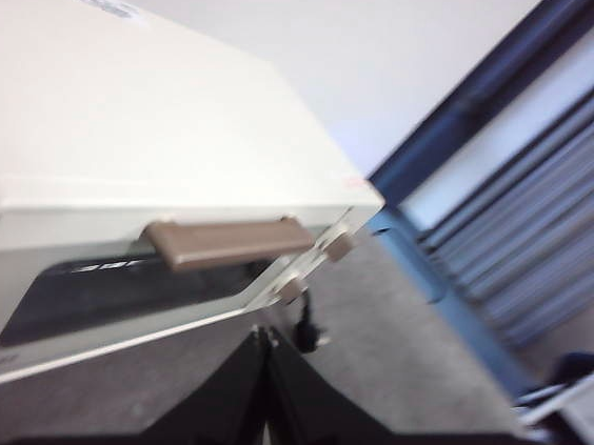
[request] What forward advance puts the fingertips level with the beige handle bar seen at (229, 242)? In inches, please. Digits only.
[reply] 6.2
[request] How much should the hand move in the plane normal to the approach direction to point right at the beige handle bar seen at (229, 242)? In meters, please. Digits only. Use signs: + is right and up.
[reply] -0.022, -0.025
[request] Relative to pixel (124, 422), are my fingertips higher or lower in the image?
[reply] higher
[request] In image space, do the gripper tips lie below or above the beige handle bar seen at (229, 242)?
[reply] below
